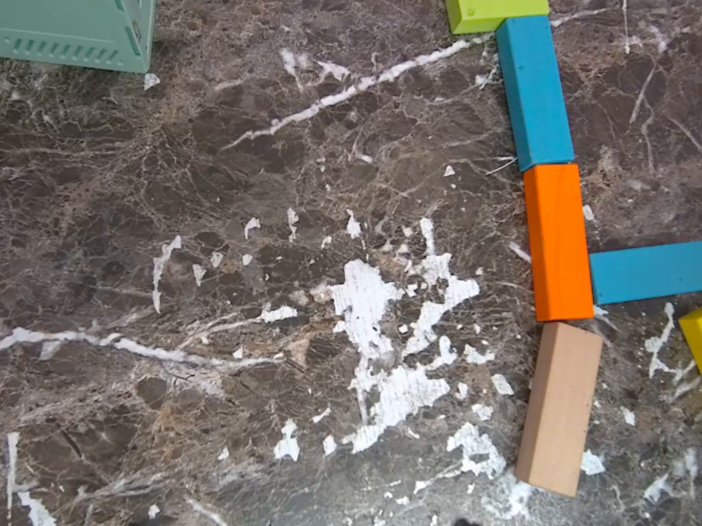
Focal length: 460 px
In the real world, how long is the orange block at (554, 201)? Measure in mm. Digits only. 88
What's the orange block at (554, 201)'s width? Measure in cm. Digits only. 3
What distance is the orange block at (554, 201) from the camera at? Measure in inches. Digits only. 11
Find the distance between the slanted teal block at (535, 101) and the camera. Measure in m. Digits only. 0.29
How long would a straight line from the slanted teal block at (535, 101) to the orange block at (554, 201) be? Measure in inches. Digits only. 2
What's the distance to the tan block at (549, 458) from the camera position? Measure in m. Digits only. 0.26
